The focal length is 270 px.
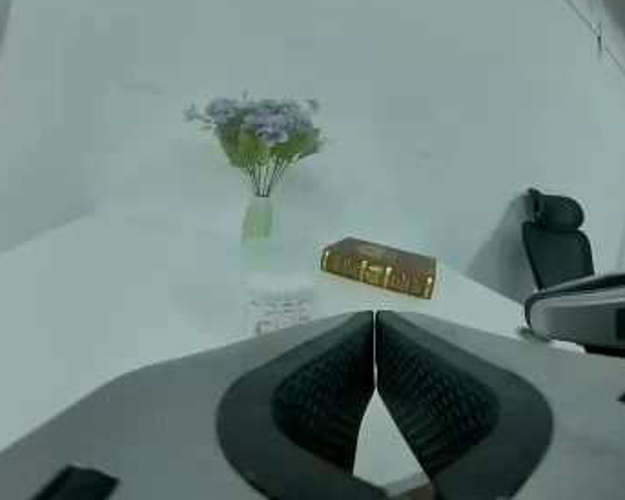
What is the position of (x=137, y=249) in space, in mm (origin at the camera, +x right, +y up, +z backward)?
(-327, -10, -502)

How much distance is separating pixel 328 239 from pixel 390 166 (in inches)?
11.16

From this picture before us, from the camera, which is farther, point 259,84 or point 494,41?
point 494,41

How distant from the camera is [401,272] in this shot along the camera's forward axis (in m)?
0.52

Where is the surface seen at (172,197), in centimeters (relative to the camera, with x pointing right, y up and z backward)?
(-34.7, 11.4, -65.9)

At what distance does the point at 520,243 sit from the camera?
1.03m

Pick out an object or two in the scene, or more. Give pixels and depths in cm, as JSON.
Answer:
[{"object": "container", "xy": [277, 303], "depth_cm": 29.6}]

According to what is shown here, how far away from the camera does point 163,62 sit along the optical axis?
1.802 ft

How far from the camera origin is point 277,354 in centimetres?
8.2

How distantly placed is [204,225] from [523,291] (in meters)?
1.40

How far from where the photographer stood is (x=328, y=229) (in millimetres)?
775

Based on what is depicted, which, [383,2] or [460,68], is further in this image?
[460,68]

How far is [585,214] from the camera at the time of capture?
1173 millimetres

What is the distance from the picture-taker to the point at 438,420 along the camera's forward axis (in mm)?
73

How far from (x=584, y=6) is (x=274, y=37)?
6.519 ft

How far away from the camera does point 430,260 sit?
0.60 meters

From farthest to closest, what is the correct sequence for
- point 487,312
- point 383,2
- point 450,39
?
1. point 450,39
2. point 383,2
3. point 487,312

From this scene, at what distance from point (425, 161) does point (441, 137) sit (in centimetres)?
10.6
